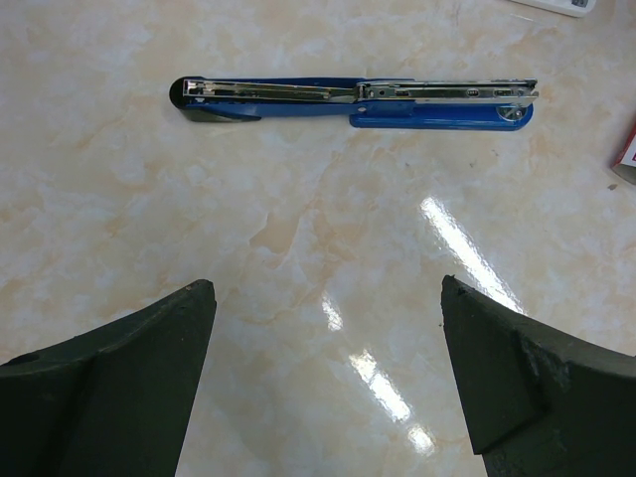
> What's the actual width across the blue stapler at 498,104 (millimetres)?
Around 36 mm, I'd say.
